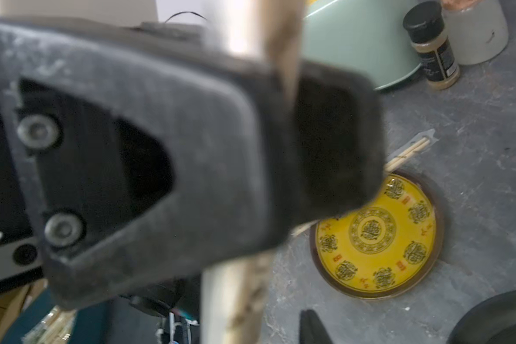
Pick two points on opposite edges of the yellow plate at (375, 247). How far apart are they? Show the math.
Actual size ≈ 13.7 cm
Edges: (326, 280), (435, 206)
Size in pixels = √((435 − 326)² + (280 − 206)²) = 132 px
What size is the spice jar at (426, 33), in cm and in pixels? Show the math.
Actual size ≈ 10.9 cm
Edges: (418, 4), (443, 88)
Size in pixels = √((443 − 418)² + (88 − 4)²) = 88 px
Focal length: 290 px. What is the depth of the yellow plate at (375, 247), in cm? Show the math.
Depth = focal length × actual size ÷ size in pixels = 290 × 13.7 ÷ 132 = 30.1 cm
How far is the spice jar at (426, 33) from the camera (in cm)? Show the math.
Depth = focal length × actual size ÷ size in pixels = 290 × 10.9 ÷ 88 = 35.9 cm
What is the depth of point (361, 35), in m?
0.386
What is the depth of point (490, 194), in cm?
29.0
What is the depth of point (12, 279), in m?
0.085
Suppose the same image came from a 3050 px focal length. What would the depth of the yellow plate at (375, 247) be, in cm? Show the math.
Depth = focal length × actual size ÷ size in pixels = 3050 × 13.7 ÷ 132 = 316.6 cm
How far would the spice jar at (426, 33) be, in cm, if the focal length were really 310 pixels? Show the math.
Depth = focal length × actual size ÷ size in pixels = 310 × 10.9 ÷ 88 = 38.4 cm
